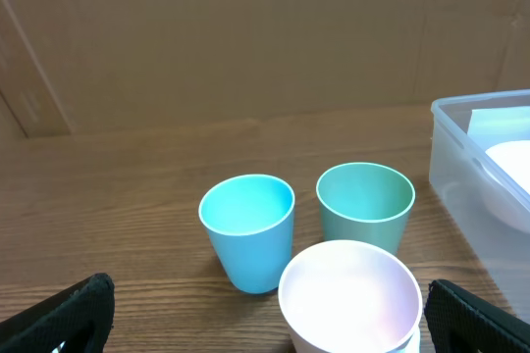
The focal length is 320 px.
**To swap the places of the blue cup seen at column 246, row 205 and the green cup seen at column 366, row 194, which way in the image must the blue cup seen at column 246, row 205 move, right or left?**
right

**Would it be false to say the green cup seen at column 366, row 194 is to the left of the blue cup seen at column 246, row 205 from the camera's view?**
yes

